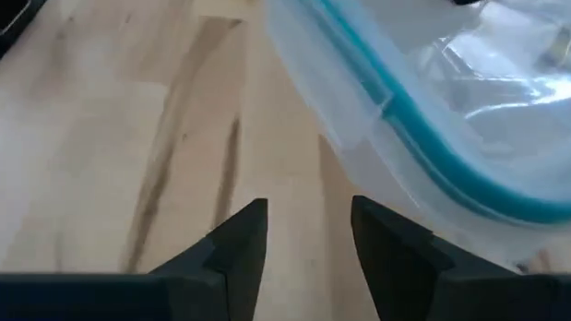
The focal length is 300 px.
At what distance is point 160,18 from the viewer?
206 mm

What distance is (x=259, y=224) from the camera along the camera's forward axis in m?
0.082

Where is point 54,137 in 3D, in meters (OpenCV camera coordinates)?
(-0.113, -0.011, 0.145)

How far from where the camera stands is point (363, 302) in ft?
0.403

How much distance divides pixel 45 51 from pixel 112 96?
5.6 cm

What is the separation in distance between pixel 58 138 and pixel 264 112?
10.4 cm

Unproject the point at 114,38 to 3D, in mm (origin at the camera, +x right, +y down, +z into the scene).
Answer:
(-109, -78, 190)

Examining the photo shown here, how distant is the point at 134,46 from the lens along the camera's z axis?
187 millimetres

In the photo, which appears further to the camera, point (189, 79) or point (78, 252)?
point (189, 79)

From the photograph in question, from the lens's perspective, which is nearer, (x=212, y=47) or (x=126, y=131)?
(x=126, y=131)

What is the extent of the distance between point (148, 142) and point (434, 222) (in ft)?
0.474

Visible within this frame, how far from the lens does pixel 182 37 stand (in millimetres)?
199

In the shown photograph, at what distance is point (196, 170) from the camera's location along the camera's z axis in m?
0.147

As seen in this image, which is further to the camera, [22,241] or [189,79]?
[189,79]

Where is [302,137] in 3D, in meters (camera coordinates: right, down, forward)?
(0.009, -0.013, 0.165)

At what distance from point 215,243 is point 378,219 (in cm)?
4.5

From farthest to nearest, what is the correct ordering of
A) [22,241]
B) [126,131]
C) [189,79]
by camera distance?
[189,79], [126,131], [22,241]

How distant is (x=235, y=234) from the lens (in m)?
0.072

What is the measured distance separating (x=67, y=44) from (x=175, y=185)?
0.123 m

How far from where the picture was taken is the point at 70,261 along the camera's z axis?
0.384 feet

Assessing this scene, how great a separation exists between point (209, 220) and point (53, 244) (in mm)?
62

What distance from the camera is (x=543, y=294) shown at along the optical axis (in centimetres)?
3.8

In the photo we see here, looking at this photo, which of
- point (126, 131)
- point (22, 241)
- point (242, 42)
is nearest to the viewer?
point (22, 241)
